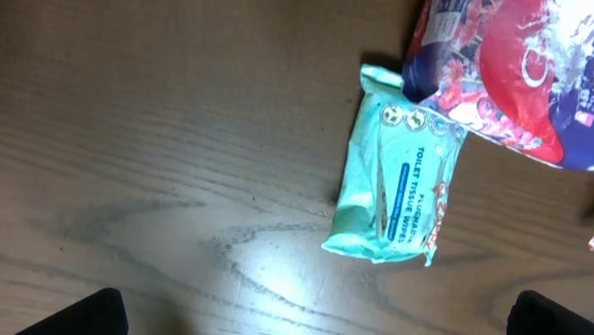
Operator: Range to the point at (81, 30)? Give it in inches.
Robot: About 10.1 inches.
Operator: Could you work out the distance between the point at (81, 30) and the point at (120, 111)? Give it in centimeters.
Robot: I get 5.4 centimeters.
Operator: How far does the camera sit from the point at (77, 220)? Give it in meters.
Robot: It's roughly 0.289 meters from the lens.
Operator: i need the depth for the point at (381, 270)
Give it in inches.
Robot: 11.8 inches, roughly.
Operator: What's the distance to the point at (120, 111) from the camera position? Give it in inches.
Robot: 10.6 inches from the camera.
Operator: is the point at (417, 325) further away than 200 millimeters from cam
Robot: yes
